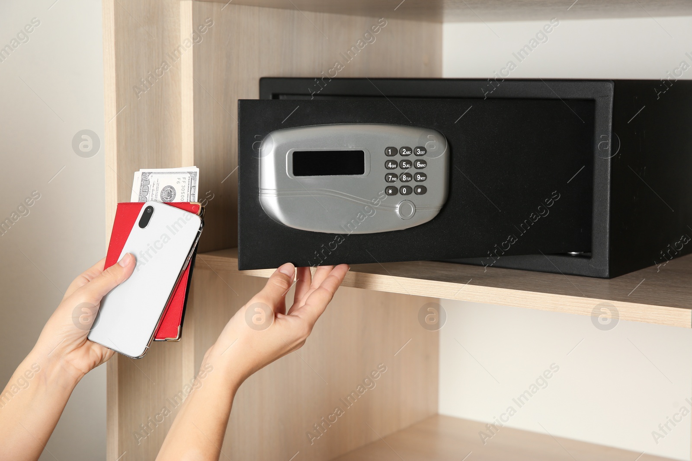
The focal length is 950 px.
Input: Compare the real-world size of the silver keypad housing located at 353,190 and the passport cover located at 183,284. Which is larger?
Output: The silver keypad housing
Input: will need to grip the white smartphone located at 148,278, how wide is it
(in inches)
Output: 2.3 in
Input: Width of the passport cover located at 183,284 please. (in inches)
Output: 3.5 in
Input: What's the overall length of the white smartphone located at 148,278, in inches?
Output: 5.6 in
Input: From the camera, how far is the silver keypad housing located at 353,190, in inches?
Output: 32.1 in
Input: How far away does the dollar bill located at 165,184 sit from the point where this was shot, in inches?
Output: 36.3 in
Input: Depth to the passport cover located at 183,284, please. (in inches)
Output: 34.3 in
